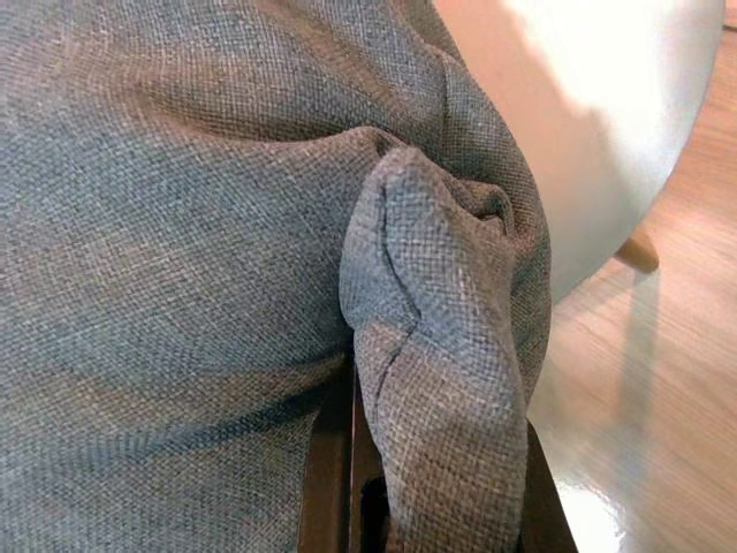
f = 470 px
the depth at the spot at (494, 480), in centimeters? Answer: 5.5 cm
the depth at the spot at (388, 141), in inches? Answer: 3.0 in
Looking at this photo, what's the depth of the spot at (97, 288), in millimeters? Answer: 71 mm
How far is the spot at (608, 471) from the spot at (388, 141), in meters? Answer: 0.544 m
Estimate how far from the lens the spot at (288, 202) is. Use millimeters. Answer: 72 mm
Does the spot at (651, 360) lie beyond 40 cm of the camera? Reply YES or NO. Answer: YES
